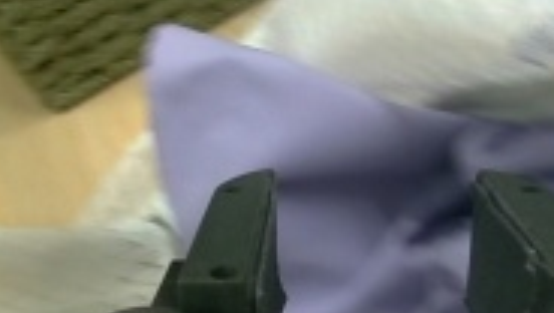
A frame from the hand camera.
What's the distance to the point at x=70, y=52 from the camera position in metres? 0.274 m
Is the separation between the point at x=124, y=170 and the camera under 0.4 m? Yep
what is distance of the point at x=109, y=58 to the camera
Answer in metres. 0.280 m
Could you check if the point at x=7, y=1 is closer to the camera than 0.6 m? Yep
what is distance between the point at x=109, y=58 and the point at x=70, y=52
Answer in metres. 0.016 m
